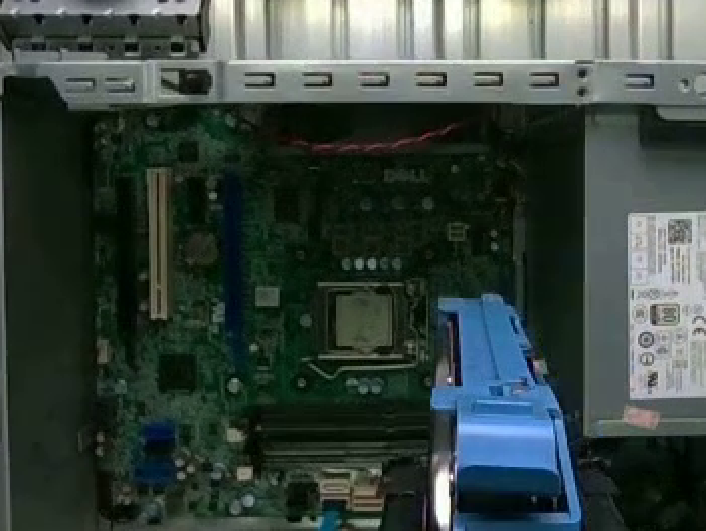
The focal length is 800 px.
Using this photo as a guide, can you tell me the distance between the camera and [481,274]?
0.464 metres

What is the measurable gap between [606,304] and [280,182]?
0.701ft

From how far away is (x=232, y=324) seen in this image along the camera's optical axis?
0.473m

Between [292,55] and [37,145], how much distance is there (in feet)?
0.534

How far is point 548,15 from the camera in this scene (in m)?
0.461

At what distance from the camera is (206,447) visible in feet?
1.591

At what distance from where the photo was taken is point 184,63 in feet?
1.007

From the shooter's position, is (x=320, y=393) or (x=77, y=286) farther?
(x=320, y=393)

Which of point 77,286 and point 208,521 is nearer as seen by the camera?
point 77,286

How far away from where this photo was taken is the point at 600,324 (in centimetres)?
32.4

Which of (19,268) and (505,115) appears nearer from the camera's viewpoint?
(505,115)

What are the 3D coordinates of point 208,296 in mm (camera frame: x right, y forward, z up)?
(-83, 474, -17)

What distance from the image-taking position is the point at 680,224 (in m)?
0.317

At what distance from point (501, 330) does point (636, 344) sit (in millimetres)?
137

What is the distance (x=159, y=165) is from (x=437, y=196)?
0.161 m

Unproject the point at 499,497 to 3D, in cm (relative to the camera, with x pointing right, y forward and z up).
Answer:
(2.5, 13.5, -3.9)

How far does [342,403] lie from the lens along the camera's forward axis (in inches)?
18.74

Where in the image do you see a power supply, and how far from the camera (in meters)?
(672, 308), 0.321 meters

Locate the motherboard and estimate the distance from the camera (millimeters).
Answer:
[312, 268], 469 millimeters
